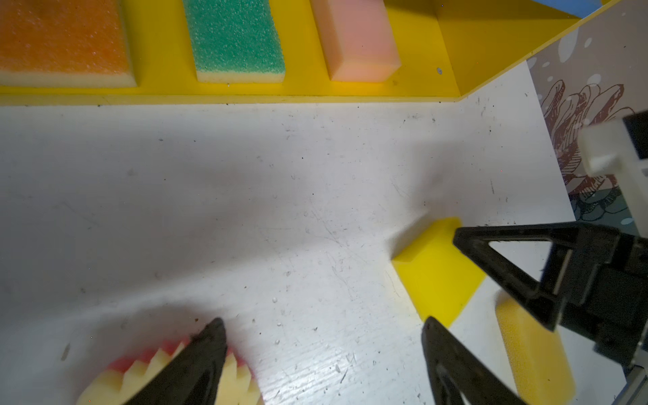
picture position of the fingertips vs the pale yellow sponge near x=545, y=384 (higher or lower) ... Higher
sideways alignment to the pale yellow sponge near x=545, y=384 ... Right by 25.7 cm
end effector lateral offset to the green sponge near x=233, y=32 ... Left by 6.8 cm
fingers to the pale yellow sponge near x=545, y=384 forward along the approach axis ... 7.8 cm
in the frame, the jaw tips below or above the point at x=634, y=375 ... Above
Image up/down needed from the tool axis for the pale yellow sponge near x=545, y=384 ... Down
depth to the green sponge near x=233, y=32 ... 17.8 cm
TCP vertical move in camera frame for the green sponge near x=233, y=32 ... Up
